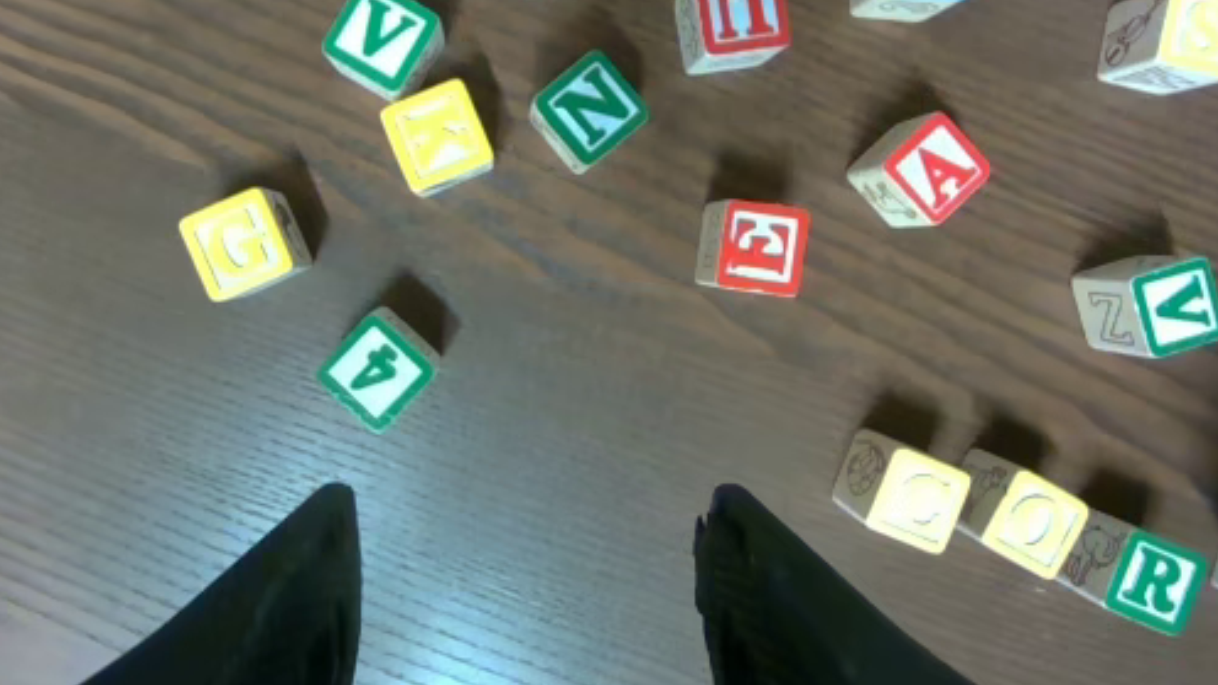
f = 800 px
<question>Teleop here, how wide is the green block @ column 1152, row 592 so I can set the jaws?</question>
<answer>2.9 cm</answer>
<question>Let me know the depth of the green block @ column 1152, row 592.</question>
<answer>27.6 cm</answer>
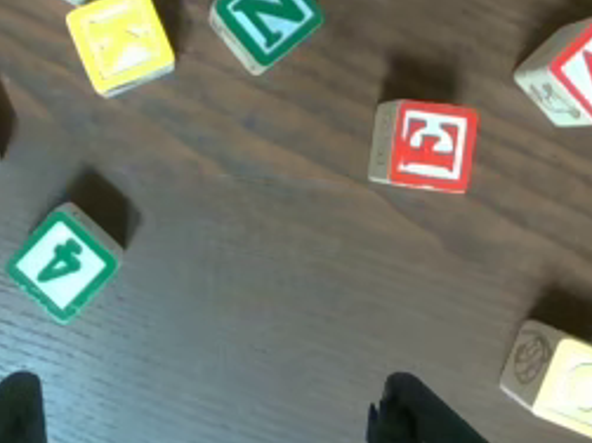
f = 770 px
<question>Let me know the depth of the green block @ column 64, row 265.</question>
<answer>26.6 cm</answer>
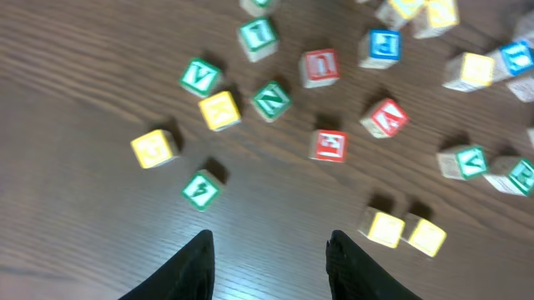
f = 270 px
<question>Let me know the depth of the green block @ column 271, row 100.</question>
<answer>26.9 cm</answer>
